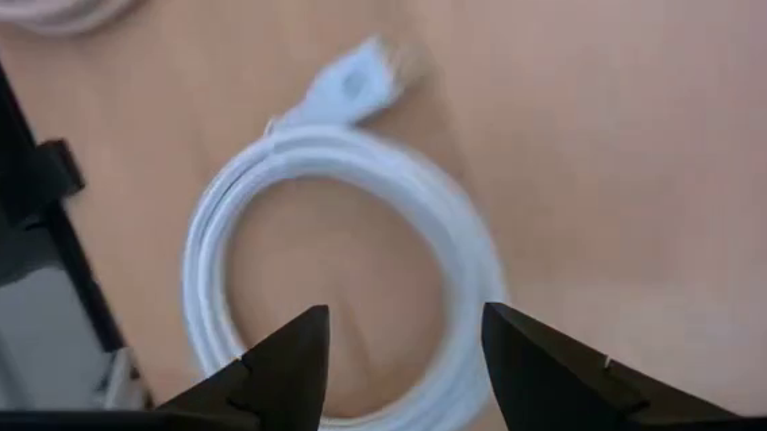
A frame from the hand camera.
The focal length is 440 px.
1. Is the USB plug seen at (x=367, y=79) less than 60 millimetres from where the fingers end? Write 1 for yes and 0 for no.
0
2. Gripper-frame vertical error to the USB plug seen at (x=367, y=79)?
up by 57 millimetres
